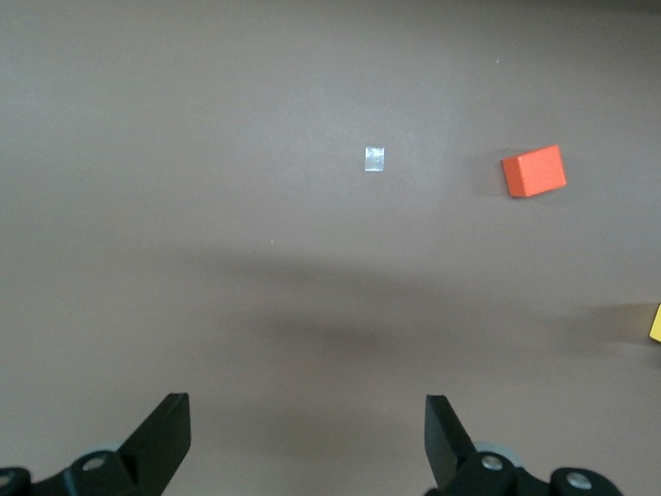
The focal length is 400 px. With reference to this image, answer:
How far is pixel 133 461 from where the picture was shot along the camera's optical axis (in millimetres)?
112

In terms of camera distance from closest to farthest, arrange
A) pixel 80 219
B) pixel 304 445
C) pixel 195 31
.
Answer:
1. pixel 195 31
2. pixel 80 219
3. pixel 304 445

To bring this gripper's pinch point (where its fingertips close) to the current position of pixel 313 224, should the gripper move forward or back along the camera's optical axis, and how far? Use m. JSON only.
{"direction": "forward", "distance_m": 0.365}

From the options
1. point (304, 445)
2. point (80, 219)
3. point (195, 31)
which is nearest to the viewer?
point (195, 31)

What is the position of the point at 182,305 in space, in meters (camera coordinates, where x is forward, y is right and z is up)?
(0.553, -0.210, -0.073)

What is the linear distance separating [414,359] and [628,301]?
299 millimetres

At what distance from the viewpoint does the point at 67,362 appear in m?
0.57

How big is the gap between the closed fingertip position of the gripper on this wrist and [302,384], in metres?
0.42

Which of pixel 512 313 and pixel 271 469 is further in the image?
pixel 271 469

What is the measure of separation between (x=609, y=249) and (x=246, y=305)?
493mm

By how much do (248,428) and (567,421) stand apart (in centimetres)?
46.0

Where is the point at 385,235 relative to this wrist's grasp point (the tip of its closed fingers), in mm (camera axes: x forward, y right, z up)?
(366, 79, 85)

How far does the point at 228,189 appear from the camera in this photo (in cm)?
52.5

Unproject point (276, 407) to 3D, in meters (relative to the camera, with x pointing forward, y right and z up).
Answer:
(0.576, -0.083, -0.224)

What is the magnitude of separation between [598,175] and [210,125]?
0.50 metres

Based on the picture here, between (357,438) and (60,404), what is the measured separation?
17.31 inches

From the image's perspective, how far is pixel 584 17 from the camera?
48.1cm

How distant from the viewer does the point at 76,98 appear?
1.671ft

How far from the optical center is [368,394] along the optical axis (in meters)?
0.57

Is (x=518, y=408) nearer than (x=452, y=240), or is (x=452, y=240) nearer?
(x=452, y=240)

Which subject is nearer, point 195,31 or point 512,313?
point 195,31

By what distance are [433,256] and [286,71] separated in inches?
11.91

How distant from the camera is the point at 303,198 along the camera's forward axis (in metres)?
0.52

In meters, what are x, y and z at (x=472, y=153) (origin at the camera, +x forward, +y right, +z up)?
(0.510, 0.177, 0.127)

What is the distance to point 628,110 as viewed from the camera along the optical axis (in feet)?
1.63

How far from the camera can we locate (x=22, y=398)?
0.58 meters

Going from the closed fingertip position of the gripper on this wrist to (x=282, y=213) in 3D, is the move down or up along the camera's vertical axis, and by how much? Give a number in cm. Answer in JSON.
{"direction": "up", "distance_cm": 11.4}
